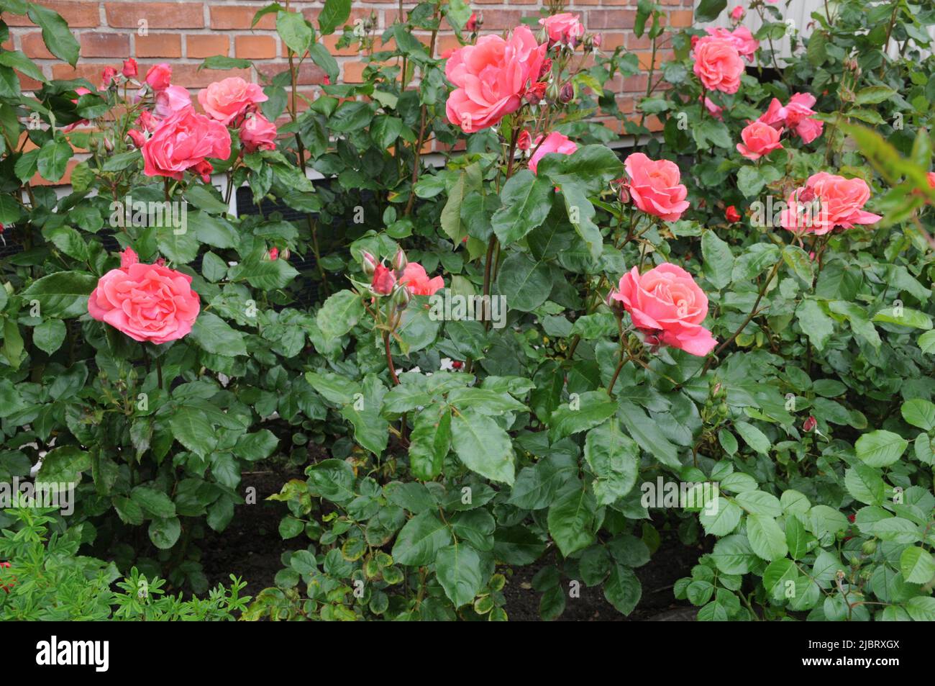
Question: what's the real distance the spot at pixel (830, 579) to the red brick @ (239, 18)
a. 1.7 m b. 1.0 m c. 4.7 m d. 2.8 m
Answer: d. 2.8 m

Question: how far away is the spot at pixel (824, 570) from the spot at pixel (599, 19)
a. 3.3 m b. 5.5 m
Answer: a. 3.3 m

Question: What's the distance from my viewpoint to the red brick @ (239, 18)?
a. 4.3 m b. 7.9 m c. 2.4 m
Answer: a. 4.3 m

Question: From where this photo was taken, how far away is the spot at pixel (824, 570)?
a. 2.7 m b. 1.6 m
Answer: a. 2.7 m

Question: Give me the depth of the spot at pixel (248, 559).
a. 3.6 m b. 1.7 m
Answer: a. 3.6 m

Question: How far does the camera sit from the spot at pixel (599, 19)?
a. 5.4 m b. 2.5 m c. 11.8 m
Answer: a. 5.4 m

